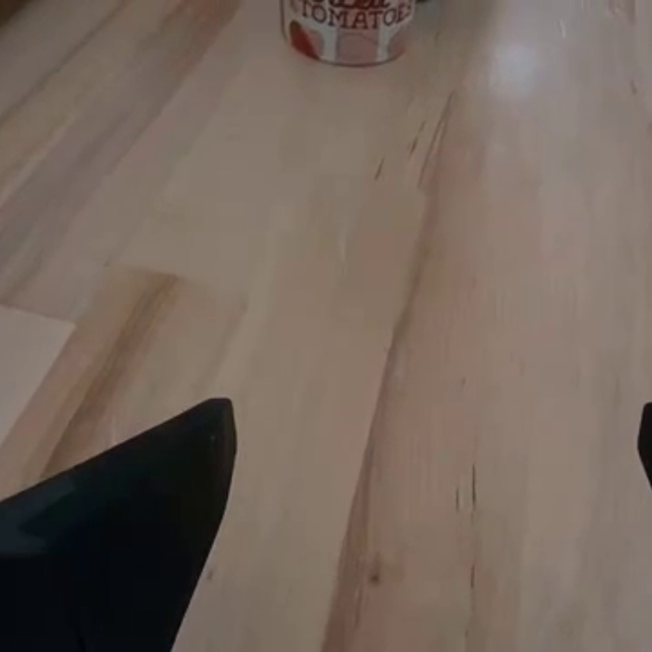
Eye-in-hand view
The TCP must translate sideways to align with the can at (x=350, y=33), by 3.2 centimetres to the left.
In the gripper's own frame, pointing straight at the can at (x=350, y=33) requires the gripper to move up.
